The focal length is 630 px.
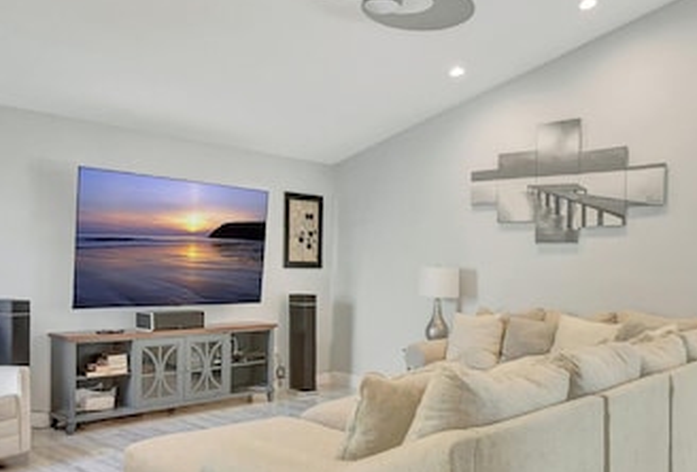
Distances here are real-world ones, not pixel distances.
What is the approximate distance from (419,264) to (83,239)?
9.46ft

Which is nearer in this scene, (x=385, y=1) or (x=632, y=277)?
(x=385, y=1)

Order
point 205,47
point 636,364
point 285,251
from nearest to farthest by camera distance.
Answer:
point 636,364, point 205,47, point 285,251

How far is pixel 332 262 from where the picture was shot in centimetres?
685

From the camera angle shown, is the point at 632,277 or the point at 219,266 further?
the point at 219,266

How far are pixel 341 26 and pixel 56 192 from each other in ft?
8.40

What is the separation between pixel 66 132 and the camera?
202 inches

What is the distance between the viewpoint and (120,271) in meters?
5.21

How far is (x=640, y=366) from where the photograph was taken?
230cm

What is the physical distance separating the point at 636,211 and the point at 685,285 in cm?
64

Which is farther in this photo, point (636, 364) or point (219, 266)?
point (219, 266)

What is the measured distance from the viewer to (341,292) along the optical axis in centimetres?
675

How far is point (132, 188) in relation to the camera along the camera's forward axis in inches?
207

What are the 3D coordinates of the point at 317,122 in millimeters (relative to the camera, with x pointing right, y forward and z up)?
(-262, 5788, 1011)

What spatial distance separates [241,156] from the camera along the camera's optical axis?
6195 mm

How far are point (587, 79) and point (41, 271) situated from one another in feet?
14.6

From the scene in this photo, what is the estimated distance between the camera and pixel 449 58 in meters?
4.93

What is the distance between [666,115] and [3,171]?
480 centimetres

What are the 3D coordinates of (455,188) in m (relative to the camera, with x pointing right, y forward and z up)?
(0.99, 5.72, 0.42)

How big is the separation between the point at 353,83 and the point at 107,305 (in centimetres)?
265

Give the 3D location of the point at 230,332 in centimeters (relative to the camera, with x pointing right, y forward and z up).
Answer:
(-103, 560, -87)

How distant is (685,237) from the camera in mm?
4242

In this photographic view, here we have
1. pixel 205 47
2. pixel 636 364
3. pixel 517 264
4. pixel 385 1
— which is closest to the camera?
pixel 636 364
